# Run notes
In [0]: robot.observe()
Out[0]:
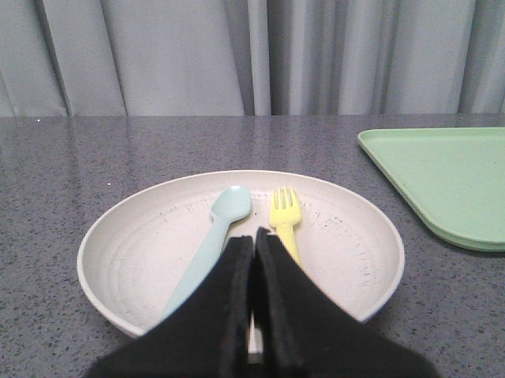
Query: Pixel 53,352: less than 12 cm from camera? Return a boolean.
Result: False
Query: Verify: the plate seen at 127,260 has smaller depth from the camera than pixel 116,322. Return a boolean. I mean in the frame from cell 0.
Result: False
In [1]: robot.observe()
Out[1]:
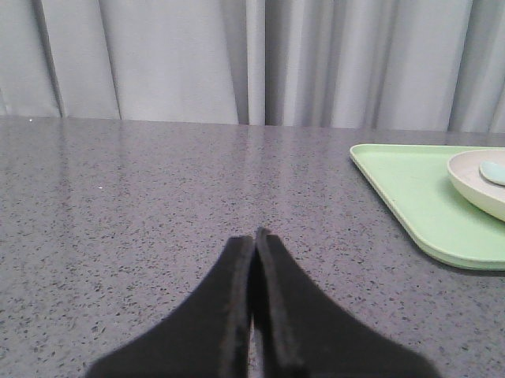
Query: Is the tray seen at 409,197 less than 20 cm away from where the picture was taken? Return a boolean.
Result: False
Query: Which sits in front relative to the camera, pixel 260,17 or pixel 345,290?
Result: Of pixel 260,17 and pixel 345,290, nearest the camera position is pixel 345,290.
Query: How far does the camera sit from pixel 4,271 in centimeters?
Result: Pixel 4,271 lies at roughly 26 cm from the camera.
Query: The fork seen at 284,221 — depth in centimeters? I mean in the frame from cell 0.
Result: The distance from the camera to the fork seen at 284,221 is 30 cm.
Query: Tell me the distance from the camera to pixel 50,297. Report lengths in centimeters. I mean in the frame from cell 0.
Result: Pixel 50,297 has a depth from the camera of 24 cm.
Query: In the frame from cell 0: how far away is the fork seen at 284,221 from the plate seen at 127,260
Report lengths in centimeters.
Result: The fork seen at 284,221 lies at a distance from the plate seen at 127,260 of about 12 cm.
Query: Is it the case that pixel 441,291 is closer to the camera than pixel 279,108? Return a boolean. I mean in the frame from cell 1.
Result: True
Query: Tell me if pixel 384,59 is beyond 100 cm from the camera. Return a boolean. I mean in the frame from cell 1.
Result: False
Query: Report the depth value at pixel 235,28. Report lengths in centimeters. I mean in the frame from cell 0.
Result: Pixel 235,28 lies at roughly 61 cm from the camera.
